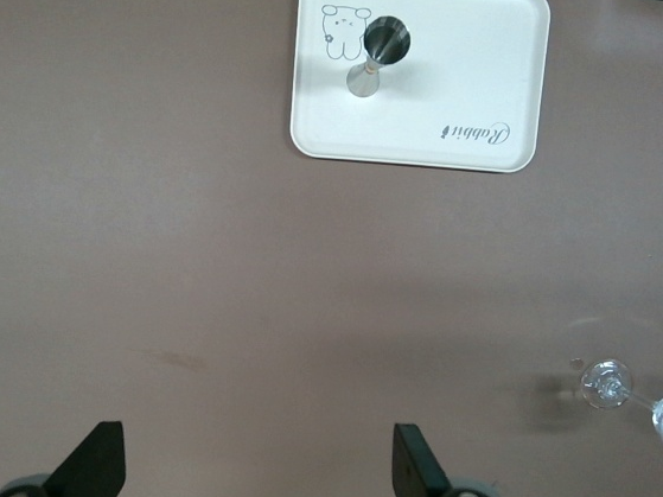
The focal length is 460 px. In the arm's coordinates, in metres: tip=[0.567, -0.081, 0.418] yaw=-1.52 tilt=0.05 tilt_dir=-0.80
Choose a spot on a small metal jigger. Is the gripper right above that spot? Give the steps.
Small metal jigger: pixel (387, 36)
Spot straight below the gripper: (267, 308)
Error right in the image ≈ 0.124 m
Error up in the image ≈ 0.280 m
Image right, in the arm's axes = (cos(yaw), sin(yaw)) = (cos(-1.52), sin(-1.52)) = (0.051, -0.999)
Image up, in the arm's axes = (-sin(yaw), cos(yaw)) = (0.999, 0.051)
Move = error right * image right + error up * image up = 0.124 * (0.051, -0.999) + 0.280 * (0.999, 0.051) = (0.286, -0.110) m
Target = tip + move = (0.567, -0.081) + (0.286, -0.110) = (0.853, -0.191) m
Distance to move = sqrt(0.286^2 + (-0.110)^2) = 0.306 m
Lined up (within 0.02 m)? 0.306 >= 0.02, so no
